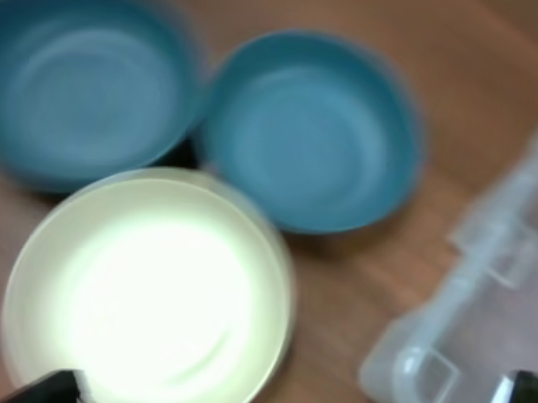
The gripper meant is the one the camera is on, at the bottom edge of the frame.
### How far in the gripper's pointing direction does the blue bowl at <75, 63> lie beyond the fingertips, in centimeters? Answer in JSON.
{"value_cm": 38}

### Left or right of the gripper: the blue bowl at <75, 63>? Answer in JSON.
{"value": "left"}

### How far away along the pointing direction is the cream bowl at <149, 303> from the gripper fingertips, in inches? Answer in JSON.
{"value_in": 9}

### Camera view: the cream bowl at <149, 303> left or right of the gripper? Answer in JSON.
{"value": "left"}

